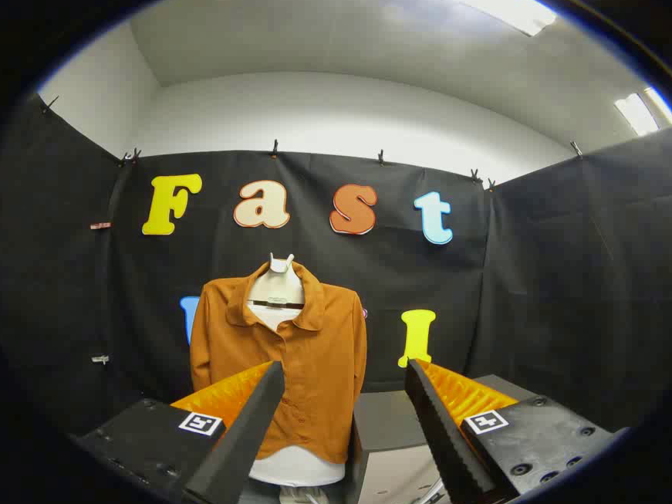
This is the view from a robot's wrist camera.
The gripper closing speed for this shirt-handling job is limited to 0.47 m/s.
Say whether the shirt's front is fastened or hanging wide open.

The shirt's front is fastened, with only the neck open.

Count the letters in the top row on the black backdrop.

Four letters

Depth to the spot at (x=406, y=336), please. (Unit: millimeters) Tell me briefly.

The spot at (x=406, y=336) has a depth from the camera of 1033mm.

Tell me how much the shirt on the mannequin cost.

I can't tell what the shirt cost from this photo.

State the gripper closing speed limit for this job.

0.47 m/s

